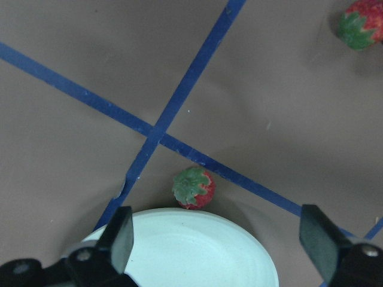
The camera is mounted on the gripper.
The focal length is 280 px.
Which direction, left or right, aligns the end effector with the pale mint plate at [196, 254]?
left
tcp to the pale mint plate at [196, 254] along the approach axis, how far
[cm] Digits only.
7.4
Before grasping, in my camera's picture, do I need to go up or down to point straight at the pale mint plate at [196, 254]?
down
